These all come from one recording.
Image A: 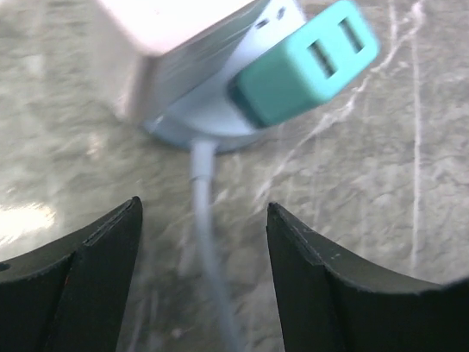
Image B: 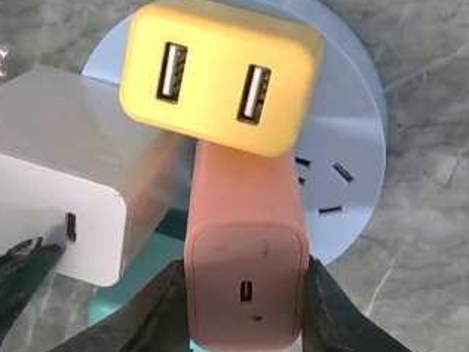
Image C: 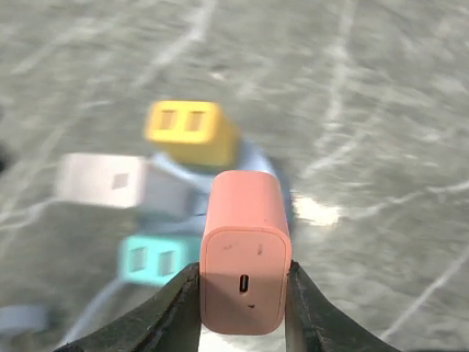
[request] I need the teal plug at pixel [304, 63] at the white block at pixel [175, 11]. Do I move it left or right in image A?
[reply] left
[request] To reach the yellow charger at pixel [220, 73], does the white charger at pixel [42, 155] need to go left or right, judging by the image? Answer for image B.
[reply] right
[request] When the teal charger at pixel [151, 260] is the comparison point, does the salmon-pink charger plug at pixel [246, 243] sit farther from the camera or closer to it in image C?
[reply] closer
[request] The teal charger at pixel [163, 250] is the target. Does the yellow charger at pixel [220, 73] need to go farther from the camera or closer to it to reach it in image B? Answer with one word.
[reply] farther
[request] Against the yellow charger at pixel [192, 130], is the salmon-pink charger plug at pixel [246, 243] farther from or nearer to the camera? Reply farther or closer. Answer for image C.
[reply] closer
